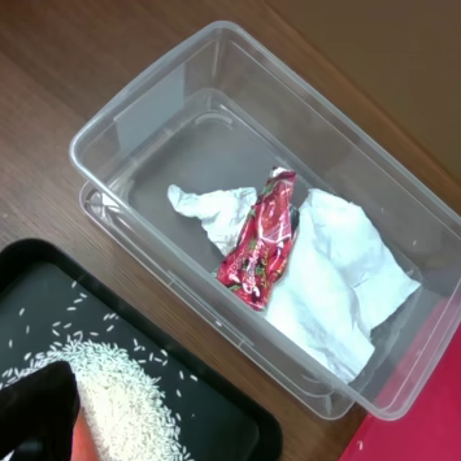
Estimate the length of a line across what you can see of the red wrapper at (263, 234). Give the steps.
Physical size ≈ 4.9 cm
Edges: (243, 224), (290, 248)
Size in pixels = √((290 − 243)² + (248 − 224)²) = 53 px
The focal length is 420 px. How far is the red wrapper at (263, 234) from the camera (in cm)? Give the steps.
Depth = focal length × physical size / size in pixels = 420 × 4.9 / 53 = 38.8 cm
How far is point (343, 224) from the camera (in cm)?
42.8
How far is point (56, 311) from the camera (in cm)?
35.4
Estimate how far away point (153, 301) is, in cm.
38.1
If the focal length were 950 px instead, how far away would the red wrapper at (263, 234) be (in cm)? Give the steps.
Depth = focal length × physical size / size in pixels = 950 × 4.9 / 53 = 87.8 cm
